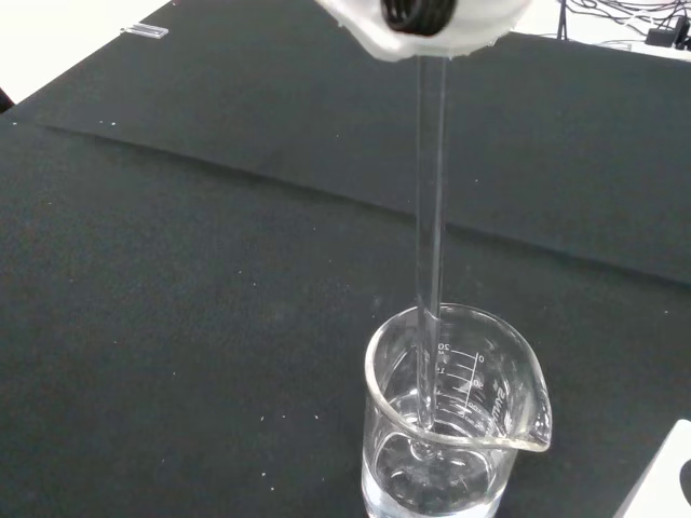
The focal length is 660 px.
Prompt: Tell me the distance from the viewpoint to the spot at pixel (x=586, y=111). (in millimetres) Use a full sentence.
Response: Measured from the camera, the spot at pixel (x=586, y=111) is 583 millimetres away.

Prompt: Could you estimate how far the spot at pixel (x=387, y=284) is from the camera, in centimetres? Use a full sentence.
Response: The spot at pixel (x=387, y=284) is at a depth of 42 centimetres.

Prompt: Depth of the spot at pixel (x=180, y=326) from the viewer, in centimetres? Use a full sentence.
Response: The spot at pixel (x=180, y=326) sits 39 centimetres from the camera.

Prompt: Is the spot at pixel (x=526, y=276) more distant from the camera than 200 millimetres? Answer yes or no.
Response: yes

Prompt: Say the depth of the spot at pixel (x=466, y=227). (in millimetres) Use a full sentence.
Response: From the lens, the spot at pixel (x=466, y=227) is about 466 millimetres away.

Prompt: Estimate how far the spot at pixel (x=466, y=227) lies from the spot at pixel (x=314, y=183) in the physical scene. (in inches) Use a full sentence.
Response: The Euclidean distance from the spot at pixel (x=314, y=183) to the spot at pixel (x=466, y=227) measures 5 inches.

